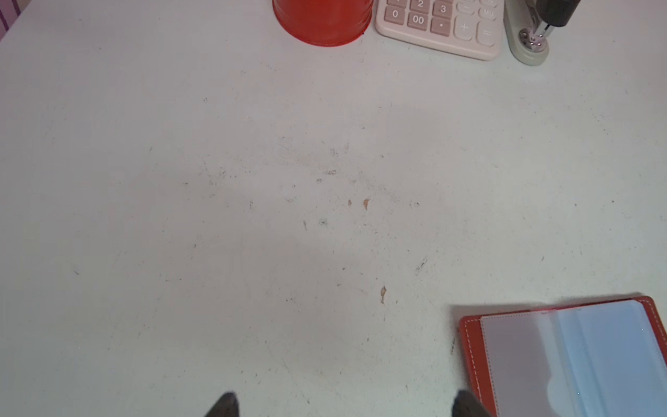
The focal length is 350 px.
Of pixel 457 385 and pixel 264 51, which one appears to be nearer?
pixel 457 385

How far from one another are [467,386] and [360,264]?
0.100 meters

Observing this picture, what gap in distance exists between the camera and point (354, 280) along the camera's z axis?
24.2 centimetres

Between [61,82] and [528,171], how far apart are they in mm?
373

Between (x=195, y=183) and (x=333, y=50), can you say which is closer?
(x=195, y=183)

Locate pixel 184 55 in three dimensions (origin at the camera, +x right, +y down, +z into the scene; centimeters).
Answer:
(-12.1, -11.7, 29.7)

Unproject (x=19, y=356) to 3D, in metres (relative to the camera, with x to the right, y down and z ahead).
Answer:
(-0.180, 0.079, 0.209)

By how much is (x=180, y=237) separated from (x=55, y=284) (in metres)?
0.075

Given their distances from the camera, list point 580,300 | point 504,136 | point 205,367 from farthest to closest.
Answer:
1. point 504,136
2. point 580,300
3. point 205,367

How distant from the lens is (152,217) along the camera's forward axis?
0.804 feet

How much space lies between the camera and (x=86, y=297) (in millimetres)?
224

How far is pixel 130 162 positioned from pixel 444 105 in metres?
0.251

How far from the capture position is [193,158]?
0.867 feet

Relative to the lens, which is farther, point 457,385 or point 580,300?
point 580,300

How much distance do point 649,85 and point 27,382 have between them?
0.545 metres

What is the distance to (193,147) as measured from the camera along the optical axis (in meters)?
0.267

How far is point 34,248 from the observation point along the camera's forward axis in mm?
231

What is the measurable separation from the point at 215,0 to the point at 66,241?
0.730ft

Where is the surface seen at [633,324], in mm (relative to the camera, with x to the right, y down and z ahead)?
(211, 77, 240)

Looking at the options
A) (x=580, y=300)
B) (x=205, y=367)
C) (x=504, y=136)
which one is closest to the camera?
(x=205, y=367)

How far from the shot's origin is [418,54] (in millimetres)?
323

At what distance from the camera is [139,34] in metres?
0.300

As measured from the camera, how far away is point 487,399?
0.698 feet
